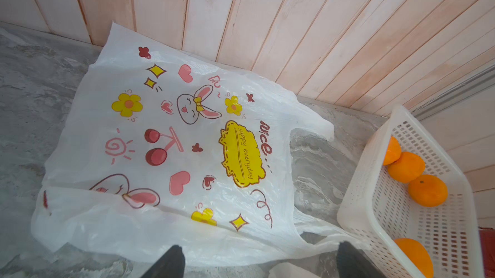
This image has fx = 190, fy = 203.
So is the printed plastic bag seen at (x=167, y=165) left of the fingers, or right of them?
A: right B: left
B
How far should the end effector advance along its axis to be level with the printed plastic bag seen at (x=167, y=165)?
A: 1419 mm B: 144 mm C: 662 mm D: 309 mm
B
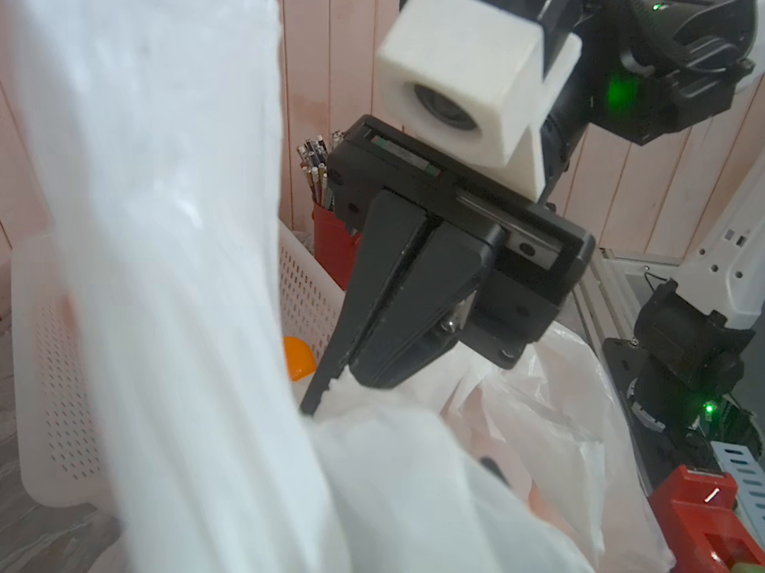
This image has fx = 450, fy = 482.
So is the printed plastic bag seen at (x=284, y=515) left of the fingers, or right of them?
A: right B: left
B
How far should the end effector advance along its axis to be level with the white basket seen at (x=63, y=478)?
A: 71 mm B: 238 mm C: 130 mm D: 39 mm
C
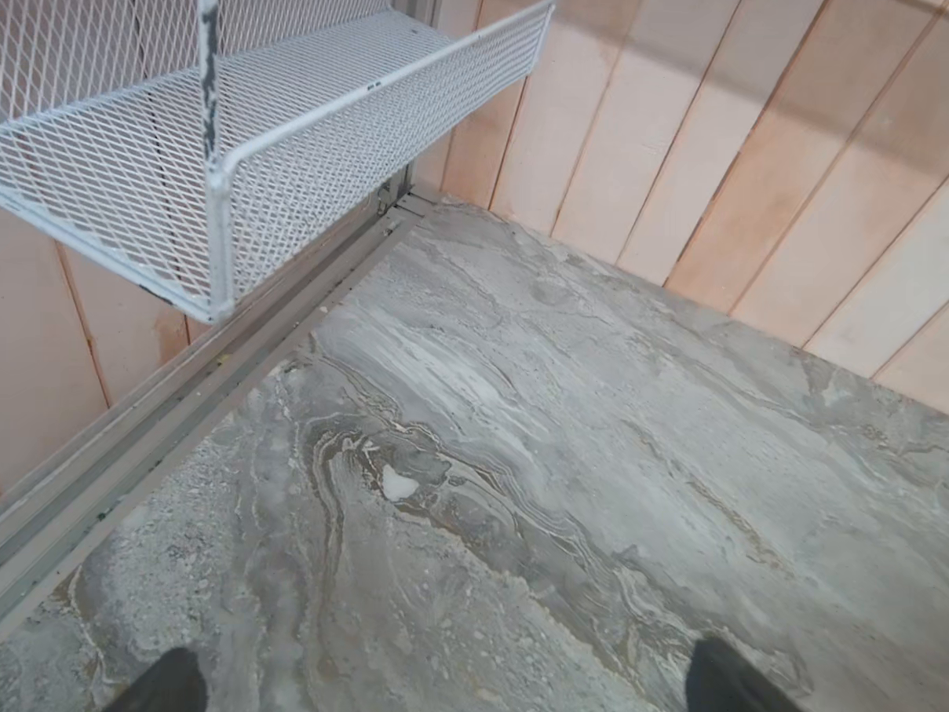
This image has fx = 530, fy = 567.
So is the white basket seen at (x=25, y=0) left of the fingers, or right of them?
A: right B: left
B
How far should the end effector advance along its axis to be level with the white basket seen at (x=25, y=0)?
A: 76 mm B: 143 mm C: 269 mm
B
